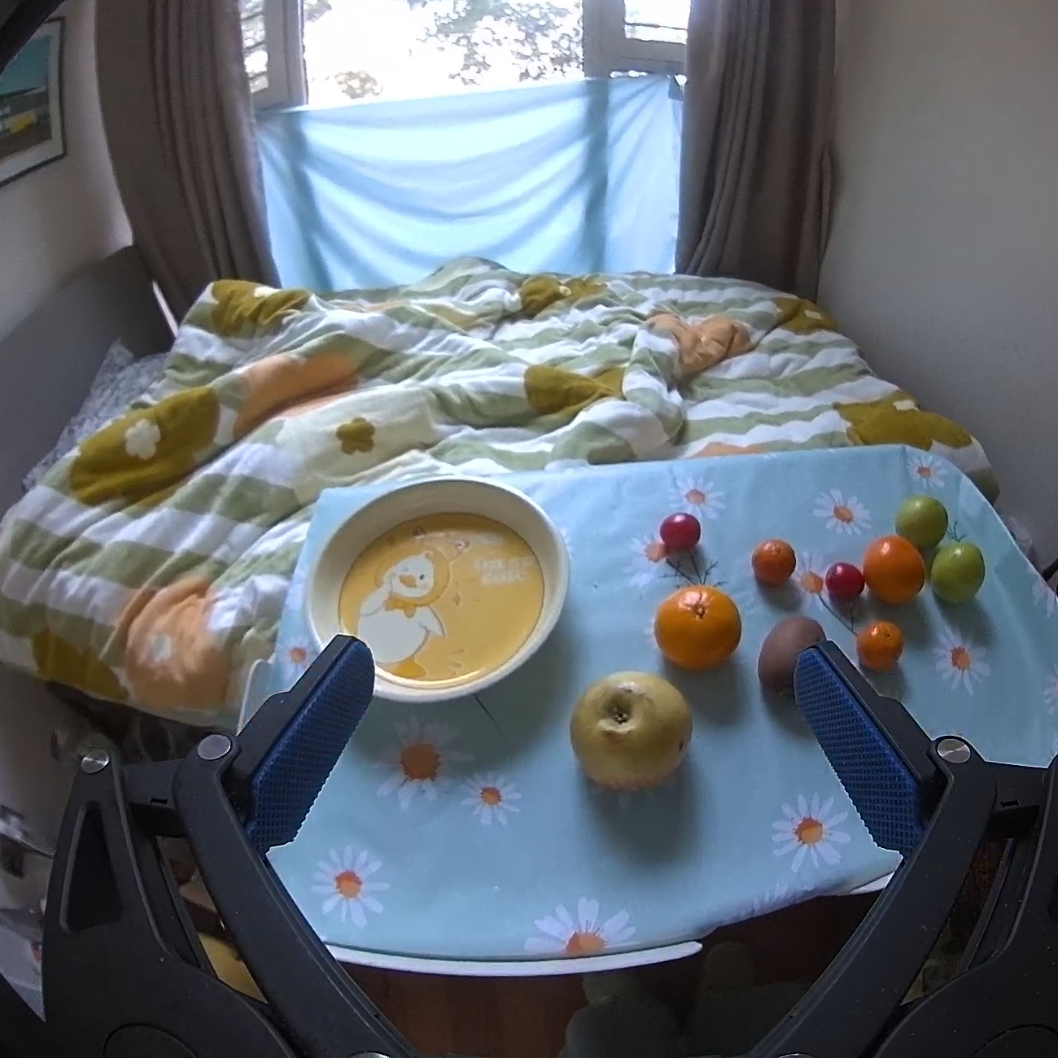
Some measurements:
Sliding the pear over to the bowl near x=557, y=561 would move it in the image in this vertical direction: up.
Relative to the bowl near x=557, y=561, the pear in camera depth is closer.
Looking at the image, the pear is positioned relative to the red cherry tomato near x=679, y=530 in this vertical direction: down.
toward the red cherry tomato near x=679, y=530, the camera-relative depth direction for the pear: farther
